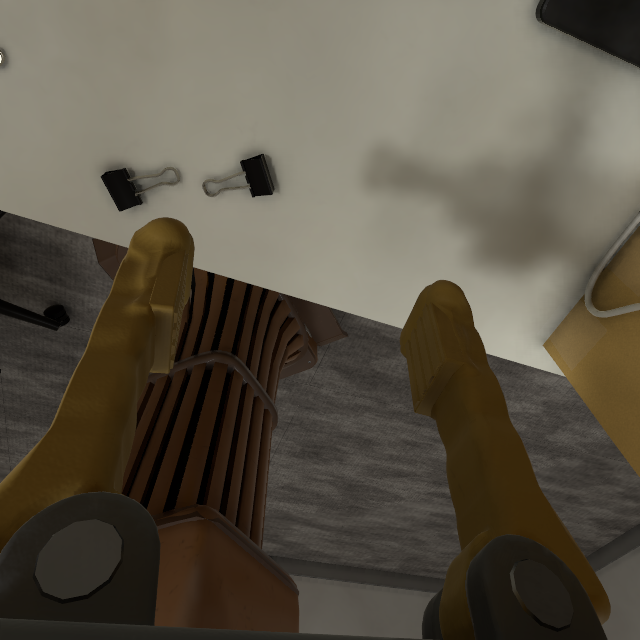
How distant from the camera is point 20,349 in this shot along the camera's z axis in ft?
4.327

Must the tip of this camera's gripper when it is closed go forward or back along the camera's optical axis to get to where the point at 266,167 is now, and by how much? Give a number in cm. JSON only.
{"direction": "forward", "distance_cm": 15.0}

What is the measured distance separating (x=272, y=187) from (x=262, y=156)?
0.022 m

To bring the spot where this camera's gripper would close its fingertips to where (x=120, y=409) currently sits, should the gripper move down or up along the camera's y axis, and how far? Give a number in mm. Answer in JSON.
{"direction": "down", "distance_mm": 25}

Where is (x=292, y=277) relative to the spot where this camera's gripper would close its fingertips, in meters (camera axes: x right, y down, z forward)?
(-0.018, -0.026, 0.207)

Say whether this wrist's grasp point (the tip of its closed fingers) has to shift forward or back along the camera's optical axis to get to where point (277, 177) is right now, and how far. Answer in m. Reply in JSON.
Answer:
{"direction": "forward", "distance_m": 0.158}

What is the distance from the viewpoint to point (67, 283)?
1.181 m

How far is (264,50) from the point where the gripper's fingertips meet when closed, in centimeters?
19.3

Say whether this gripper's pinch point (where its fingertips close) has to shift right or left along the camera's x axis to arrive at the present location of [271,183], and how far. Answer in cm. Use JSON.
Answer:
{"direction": "left", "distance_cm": 3.0}

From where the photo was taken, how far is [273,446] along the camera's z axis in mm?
1660

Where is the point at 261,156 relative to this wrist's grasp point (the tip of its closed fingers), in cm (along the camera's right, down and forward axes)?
(-3.5, -10.1, 14.3)

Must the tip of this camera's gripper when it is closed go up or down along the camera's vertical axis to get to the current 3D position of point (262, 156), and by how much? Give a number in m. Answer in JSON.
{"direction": "up", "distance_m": 0.102}

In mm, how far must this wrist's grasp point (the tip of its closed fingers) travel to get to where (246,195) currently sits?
191

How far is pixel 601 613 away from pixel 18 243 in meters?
1.370

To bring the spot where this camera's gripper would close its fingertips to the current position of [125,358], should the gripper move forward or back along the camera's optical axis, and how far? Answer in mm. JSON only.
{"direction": "back", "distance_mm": 55}

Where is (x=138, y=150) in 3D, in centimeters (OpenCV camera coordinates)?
(-12.4, -11.6, 27.9)

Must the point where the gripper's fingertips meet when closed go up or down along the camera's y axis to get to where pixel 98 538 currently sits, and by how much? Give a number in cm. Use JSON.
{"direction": "down", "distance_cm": 3.7}

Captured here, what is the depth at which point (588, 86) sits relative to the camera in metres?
0.266

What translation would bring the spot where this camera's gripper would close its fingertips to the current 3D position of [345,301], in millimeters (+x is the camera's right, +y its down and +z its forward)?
(27, -7, 224)
